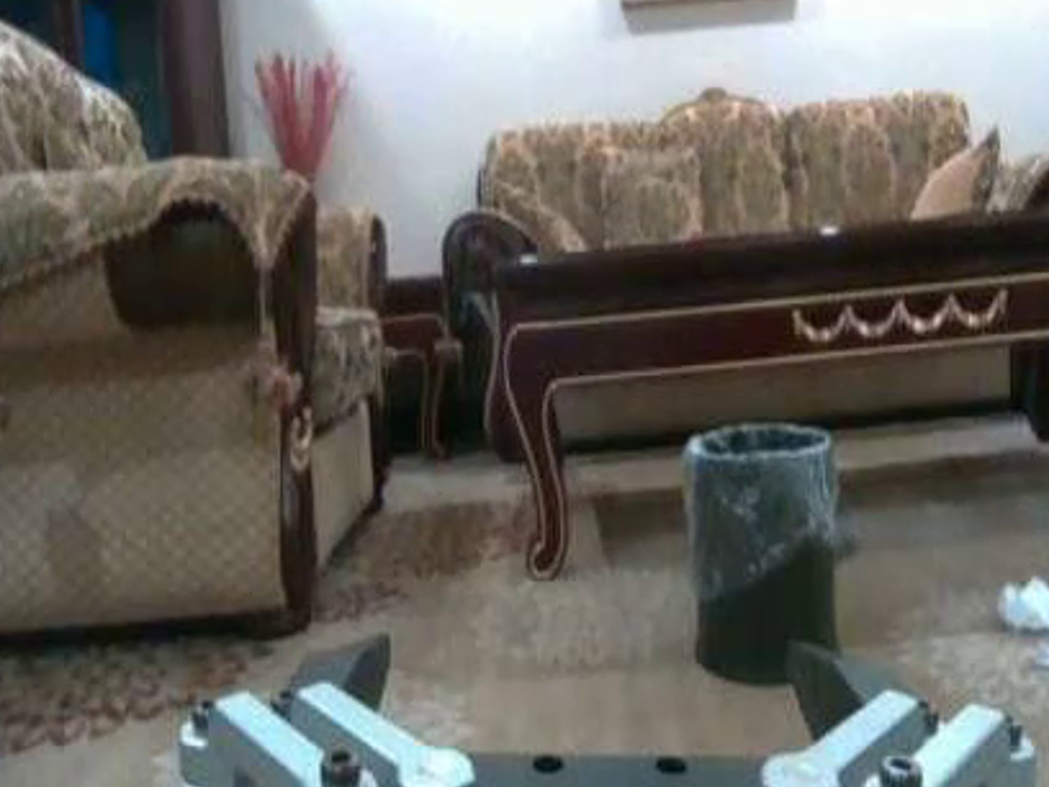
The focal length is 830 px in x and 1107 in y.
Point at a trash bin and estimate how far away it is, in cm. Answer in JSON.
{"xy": [762, 489], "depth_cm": 119.3}
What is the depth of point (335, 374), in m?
1.761
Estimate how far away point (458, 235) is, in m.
2.788
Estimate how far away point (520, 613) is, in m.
1.574
